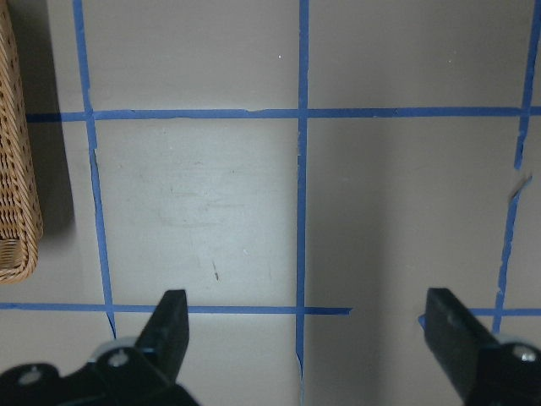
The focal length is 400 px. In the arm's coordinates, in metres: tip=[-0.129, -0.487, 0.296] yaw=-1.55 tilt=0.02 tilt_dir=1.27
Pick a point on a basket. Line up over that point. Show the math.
Basket: at (21, 223)
Going straight down, the gripper lands at: (298, 183)
Error right in the image: about -0.287 m
Error up in the image: about -0.030 m
Image right, in the arm's axes = (cos(yaw), sin(yaw)) = (cos(-1.55), sin(-1.55)) = (0.021, -1.000)
Image up, in the arm's axes = (-sin(yaw), cos(yaw)) = (1.000, 0.021)
Move = error right * image right + error up * image up = -0.287 * (0.021, -1.000) + (-0.030) * (1.000, 0.021) = (-0.036, 0.286) m
Target = tip + move = (-0.129, -0.487) + (-0.036, 0.286) = (-0.165, -0.201) m
Distance to move = sqrt((-0.036)^2 + 0.286^2) = 0.288 m
Lined up already (within 0.02 m)? 0.288 >= 0.02, so no
